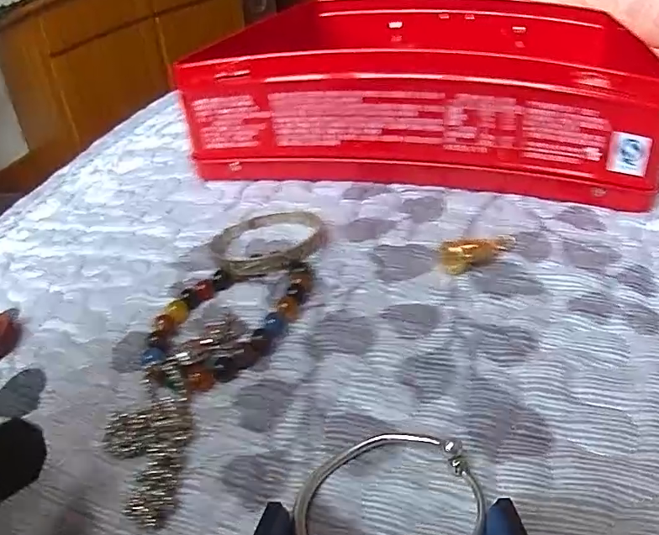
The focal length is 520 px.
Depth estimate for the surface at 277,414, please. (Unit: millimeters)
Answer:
147 mm
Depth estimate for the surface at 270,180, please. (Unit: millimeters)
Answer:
270 mm
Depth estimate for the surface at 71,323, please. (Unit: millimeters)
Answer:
198 mm
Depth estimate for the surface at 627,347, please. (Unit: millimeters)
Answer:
149 mm
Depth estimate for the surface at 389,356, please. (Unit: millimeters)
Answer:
159 mm
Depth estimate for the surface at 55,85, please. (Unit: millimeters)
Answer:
1334 mm
